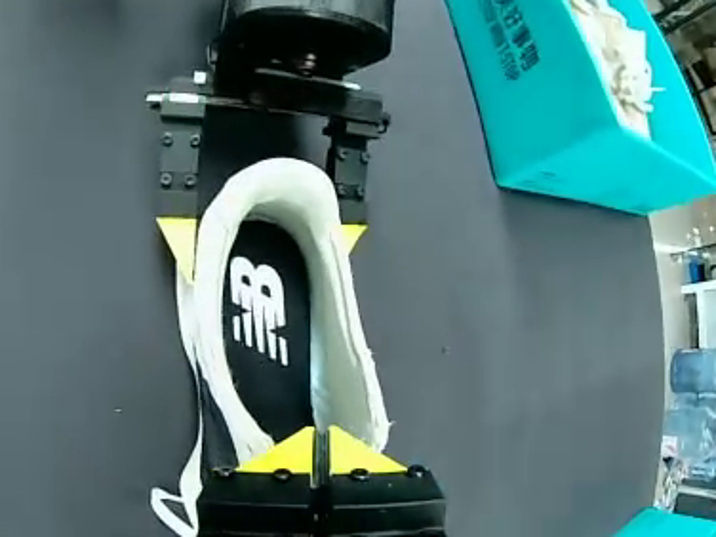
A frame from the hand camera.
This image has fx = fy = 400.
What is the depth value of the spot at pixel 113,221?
roughly 0.219m
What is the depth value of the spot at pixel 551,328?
roughly 0.342m
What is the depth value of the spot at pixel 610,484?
roughly 0.358m
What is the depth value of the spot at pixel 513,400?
roughly 0.312m
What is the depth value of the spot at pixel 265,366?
roughly 0.208m
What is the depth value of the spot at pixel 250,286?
roughly 0.210m
